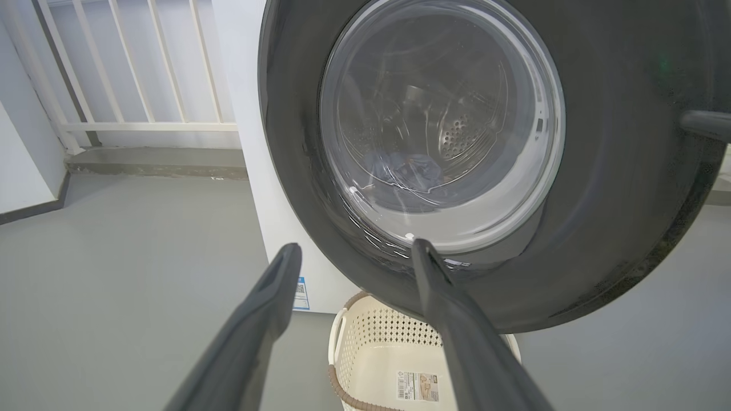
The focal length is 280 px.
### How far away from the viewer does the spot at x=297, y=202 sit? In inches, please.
17

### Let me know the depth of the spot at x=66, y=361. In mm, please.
506

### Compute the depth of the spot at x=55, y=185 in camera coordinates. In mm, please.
968

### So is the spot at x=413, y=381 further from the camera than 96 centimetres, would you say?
No.

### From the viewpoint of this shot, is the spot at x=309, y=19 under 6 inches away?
No.

